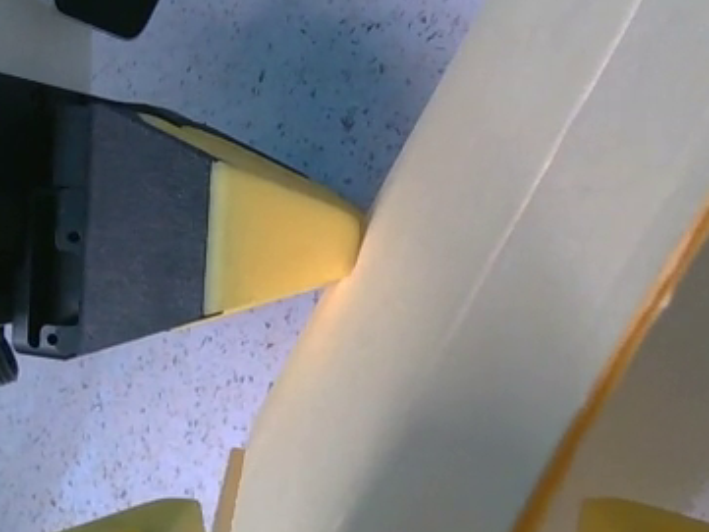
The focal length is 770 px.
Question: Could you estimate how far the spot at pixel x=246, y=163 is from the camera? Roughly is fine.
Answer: 19 centimeters.

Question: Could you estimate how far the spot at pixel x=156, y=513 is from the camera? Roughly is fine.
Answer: 9 centimeters.

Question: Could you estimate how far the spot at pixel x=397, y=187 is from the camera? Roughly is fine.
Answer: 18 centimeters.

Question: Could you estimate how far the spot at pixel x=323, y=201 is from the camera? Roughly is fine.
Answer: 18 centimeters.

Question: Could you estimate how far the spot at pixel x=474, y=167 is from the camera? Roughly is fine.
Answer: 14 centimeters.

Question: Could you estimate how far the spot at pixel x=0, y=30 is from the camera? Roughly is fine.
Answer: 19 centimeters.

